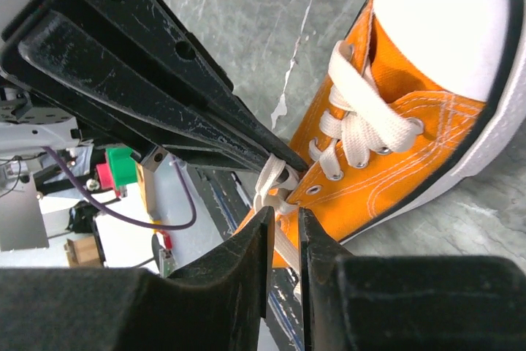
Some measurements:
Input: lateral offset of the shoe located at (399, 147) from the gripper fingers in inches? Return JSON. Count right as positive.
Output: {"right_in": 1.8}
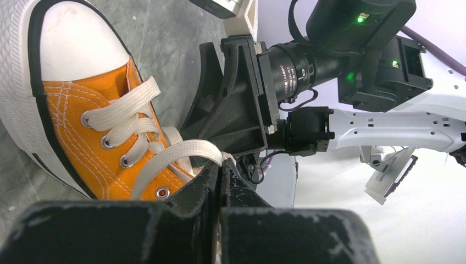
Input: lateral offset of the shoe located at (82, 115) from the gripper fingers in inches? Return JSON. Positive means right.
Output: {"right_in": -2.9}
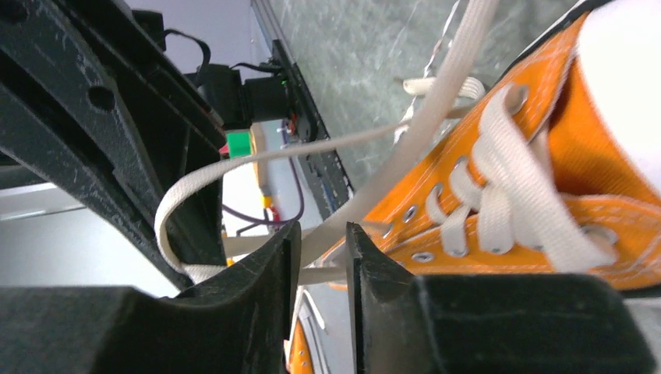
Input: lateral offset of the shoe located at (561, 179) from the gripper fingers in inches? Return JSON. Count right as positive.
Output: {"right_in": 2.7}
